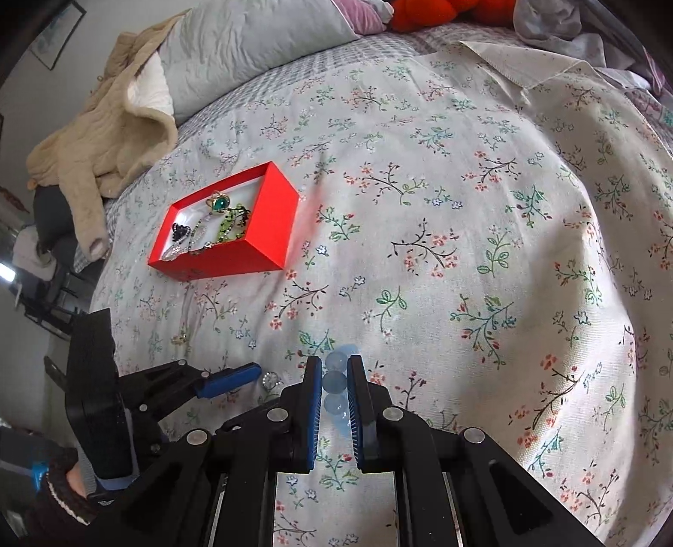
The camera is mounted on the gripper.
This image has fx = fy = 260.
The point at (309, 333) — depth? Use m. 0.201 m.
Work out which of the point at (171, 439) and the point at (504, 333) is closer to the camera. The point at (504, 333).
Can you tell how far the point at (522, 368) is from the camera? Use m. 0.124 m.
How far into the scene is the point at (233, 346), counting from the camera? Use m. 0.226 m.
